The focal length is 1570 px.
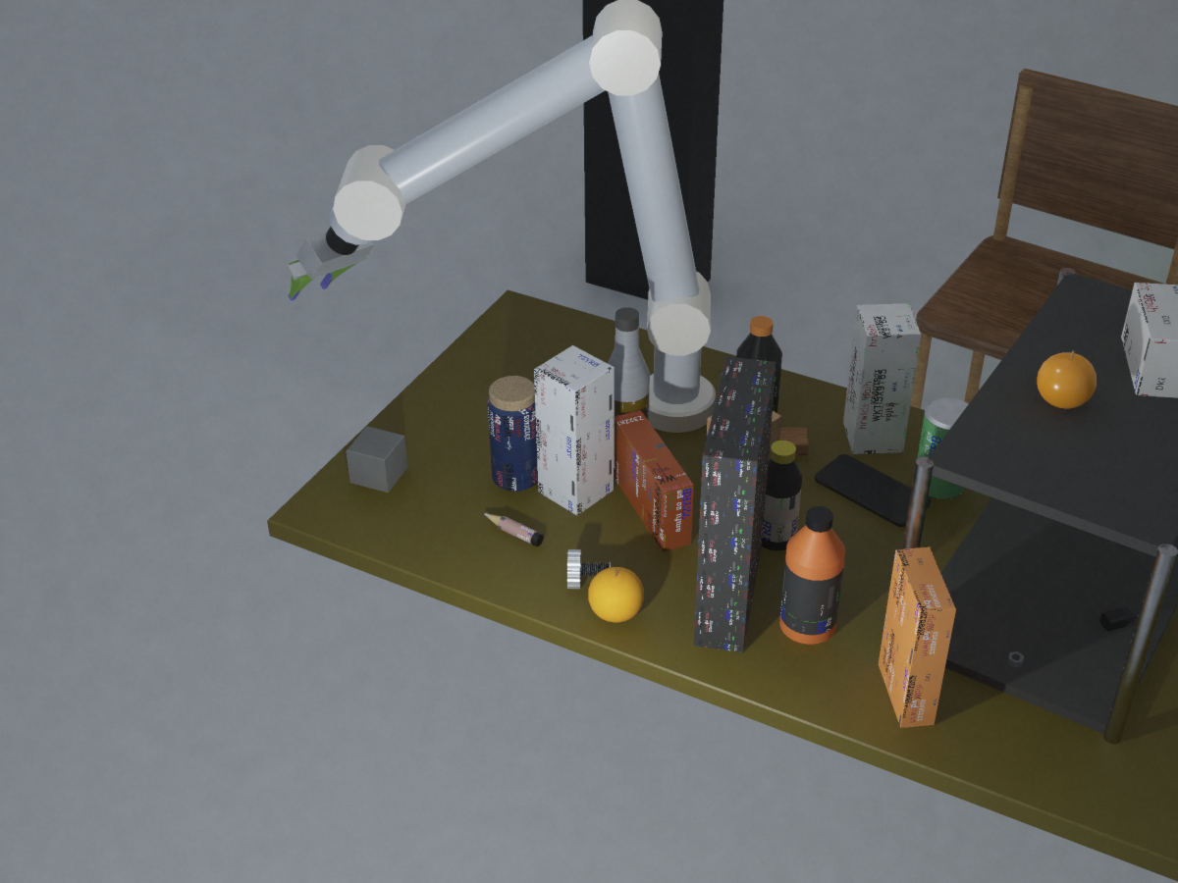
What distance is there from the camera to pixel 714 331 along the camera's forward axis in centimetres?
398.5

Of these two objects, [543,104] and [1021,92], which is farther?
[1021,92]

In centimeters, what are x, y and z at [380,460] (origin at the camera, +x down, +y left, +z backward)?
(2.5, 27.0, -202.8)

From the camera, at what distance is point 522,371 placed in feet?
7.454

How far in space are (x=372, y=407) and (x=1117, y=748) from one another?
2344 millimetres

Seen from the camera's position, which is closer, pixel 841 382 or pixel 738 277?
pixel 841 382

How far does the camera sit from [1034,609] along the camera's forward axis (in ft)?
6.107

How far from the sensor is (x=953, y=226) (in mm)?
4383

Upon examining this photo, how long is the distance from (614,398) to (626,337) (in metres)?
0.090

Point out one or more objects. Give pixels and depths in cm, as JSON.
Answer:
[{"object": "bolt", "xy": [580, 568], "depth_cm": 189.8}, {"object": "box", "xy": [881, 378], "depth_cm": 203.8}]

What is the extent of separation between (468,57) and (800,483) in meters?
3.675

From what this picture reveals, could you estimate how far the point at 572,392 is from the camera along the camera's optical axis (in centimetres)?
190.2

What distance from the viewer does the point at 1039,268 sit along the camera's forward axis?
3.349 metres

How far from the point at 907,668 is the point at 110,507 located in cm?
226.1

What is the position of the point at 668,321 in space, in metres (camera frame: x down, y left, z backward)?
(-0.157, -0.103, -2.049)

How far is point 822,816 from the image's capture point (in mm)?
2787

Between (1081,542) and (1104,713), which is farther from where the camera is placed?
(1081,542)

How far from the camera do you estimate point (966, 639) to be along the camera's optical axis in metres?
1.824
